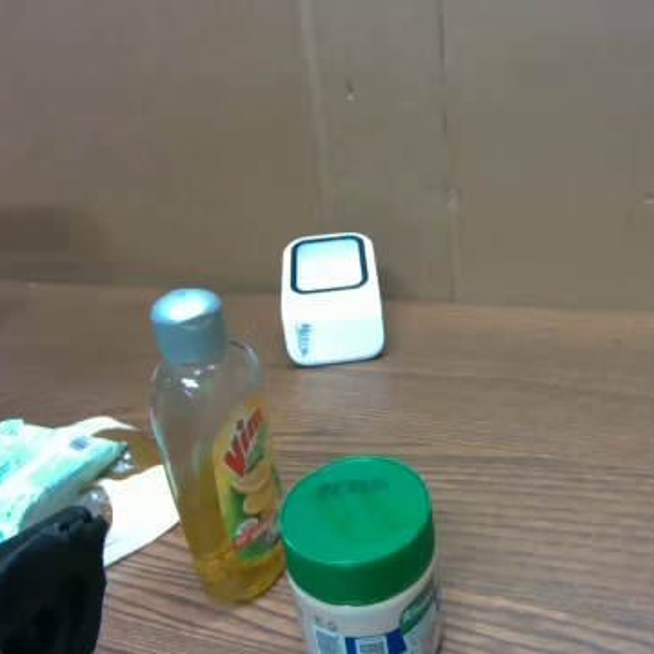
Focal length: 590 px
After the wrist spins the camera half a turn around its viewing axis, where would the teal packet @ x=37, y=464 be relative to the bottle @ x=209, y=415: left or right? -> Right
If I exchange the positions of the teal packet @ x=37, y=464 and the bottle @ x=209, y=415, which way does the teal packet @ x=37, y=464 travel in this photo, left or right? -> Right
